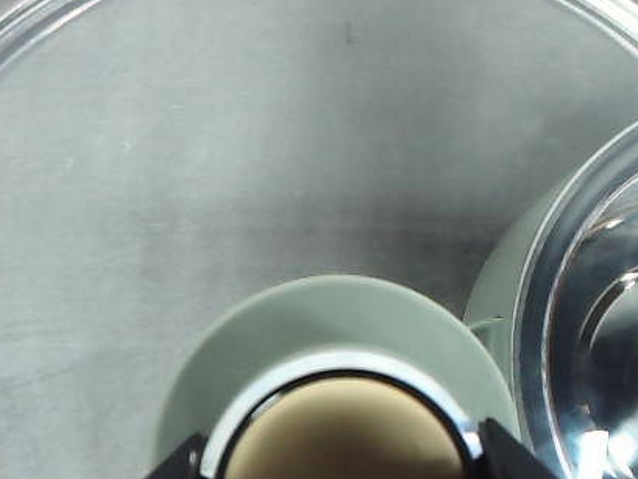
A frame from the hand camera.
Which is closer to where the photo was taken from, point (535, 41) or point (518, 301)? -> Point (518, 301)
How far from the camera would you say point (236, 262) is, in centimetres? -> Approximately 43.1 centimeters
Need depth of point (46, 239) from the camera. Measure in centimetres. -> Approximately 44.4 centimeters
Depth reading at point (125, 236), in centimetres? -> Approximately 44.1 centimeters
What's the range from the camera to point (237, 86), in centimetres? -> Approximately 46.3 centimeters
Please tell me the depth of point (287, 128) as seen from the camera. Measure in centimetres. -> Approximately 45.2 centimeters
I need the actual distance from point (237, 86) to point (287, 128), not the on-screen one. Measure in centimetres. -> Approximately 4.4 centimeters
